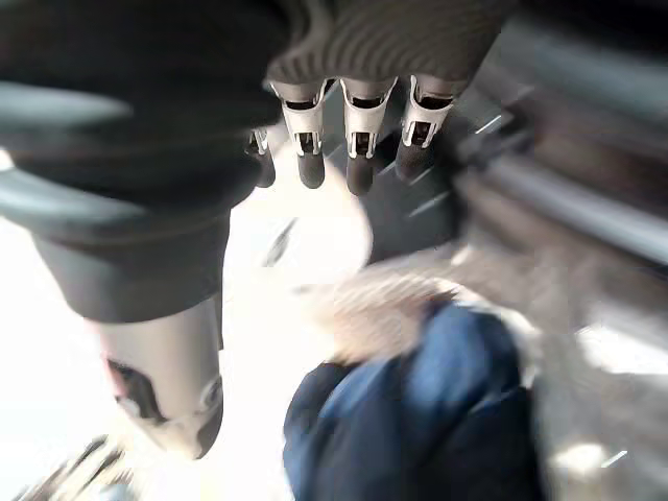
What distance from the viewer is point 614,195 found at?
183 mm

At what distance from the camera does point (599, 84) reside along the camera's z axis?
17.4 centimetres

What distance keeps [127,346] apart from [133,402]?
18 mm

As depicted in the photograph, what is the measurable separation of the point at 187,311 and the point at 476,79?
230 millimetres

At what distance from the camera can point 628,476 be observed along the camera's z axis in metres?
0.133

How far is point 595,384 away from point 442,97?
0.152m

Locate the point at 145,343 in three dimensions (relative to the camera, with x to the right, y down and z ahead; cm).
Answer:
(-3.7, 1.7, 7.1)

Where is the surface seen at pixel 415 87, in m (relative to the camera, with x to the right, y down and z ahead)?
(0.032, -0.059, 0.109)

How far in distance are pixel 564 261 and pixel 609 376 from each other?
0.218ft

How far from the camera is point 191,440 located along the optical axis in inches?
3.53

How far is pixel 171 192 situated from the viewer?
0.178 ft

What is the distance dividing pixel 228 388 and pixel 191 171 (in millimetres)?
341

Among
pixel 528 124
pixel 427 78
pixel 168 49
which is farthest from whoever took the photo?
pixel 528 124

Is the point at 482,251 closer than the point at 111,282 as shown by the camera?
No

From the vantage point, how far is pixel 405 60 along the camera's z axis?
0.246 ft

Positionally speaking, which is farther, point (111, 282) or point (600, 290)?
point (600, 290)

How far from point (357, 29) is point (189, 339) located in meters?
0.073

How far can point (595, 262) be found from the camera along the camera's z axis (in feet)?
0.601

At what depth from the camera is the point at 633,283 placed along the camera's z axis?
171mm

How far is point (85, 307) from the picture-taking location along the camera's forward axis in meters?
0.064

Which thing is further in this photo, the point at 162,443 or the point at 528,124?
the point at 528,124

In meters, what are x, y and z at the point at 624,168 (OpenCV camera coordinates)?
(0.166, -0.053, 0.178)

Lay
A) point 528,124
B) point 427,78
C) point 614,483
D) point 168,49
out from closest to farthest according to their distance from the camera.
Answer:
1. point 168,49
2. point 427,78
3. point 614,483
4. point 528,124
